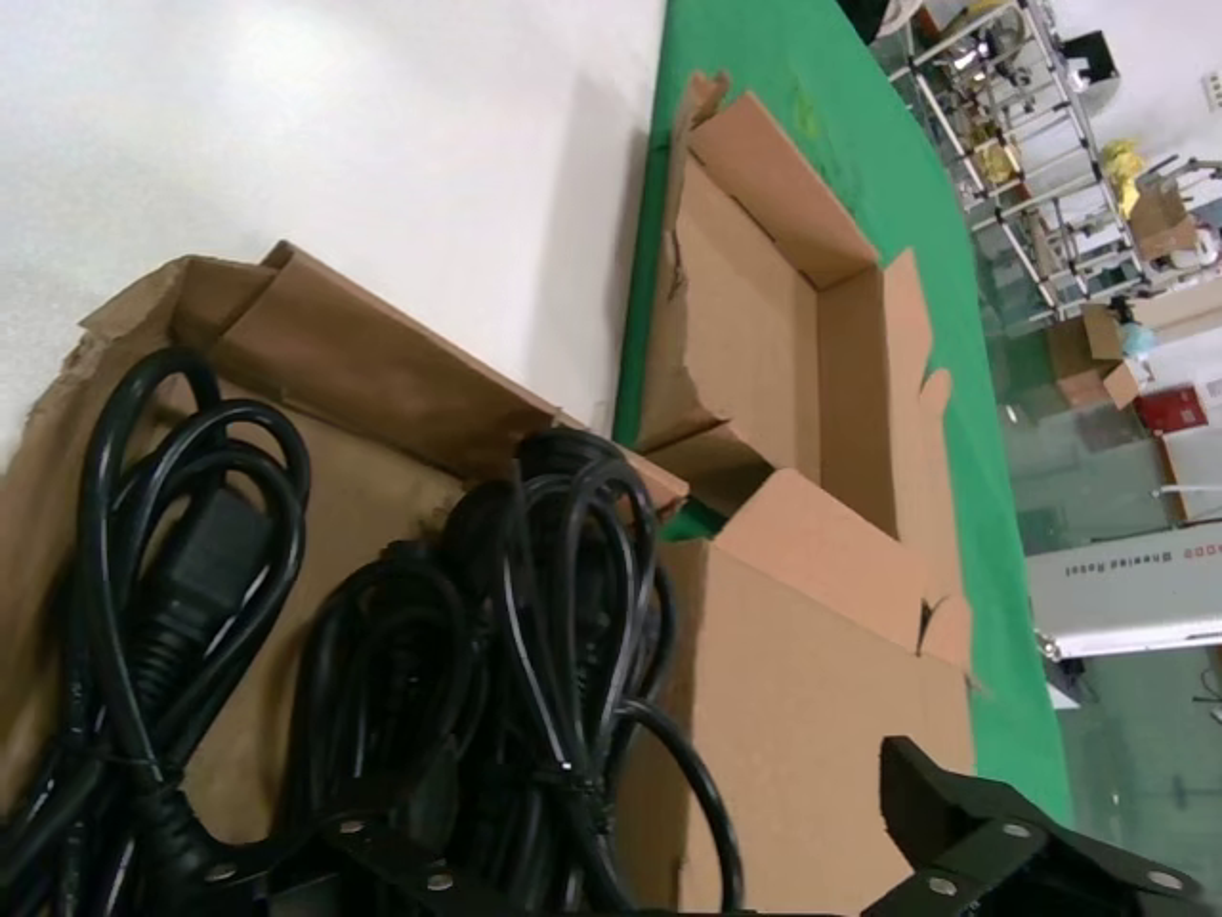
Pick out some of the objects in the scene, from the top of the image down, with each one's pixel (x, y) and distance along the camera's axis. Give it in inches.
1. yellow plastic bag: [1121, 165], 160.9 in
2. open cardboard box: [1161, 224], 171.0 in
3. open cardboard box: [781, 339], 20.0 in
4. open cardboard box: [1091, 367], 184.4 in
5. red box: [1175, 409], 226.6 in
6. open cardboard box: [394, 419], 10.0 in
7. black power cable: [188, 558], 7.3 in
8. open cardboard box: [804, 644], 13.3 in
9. black power cable: [390, 690], 8.9 in

